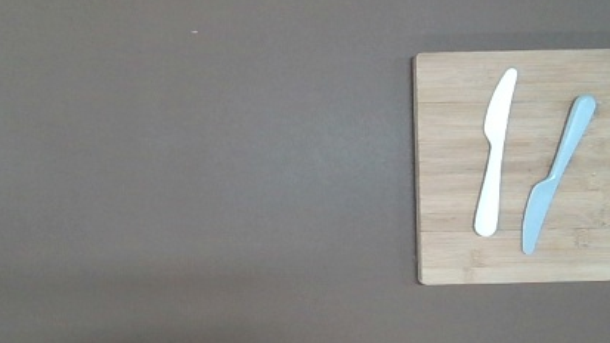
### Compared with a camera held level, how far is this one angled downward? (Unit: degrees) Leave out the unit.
86

